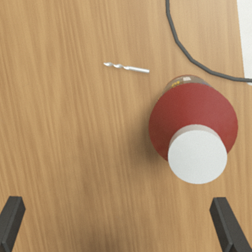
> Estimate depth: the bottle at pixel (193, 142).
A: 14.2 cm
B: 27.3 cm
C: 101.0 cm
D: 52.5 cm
A
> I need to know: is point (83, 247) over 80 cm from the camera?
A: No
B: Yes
A
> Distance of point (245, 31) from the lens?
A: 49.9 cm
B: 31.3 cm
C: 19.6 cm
B
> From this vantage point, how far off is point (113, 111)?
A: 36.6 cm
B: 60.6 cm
A
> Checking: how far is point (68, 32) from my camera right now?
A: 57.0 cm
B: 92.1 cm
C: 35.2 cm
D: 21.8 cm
C
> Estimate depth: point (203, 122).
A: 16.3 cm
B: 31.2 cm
A
